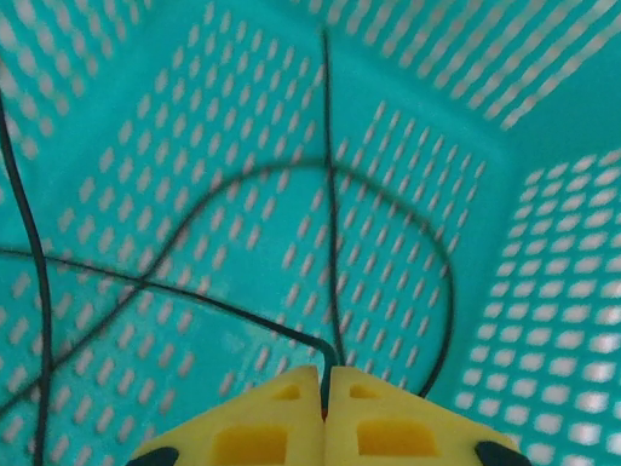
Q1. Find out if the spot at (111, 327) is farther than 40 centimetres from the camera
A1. nope

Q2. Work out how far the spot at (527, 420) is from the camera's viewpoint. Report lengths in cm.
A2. 17.6 centimetres

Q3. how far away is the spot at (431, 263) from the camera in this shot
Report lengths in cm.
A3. 23.2 centimetres

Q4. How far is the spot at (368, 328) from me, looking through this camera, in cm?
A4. 21.7 centimetres

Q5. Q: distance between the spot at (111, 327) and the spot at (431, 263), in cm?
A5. 14.6 centimetres

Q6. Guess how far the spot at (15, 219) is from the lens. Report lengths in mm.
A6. 186 millimetres

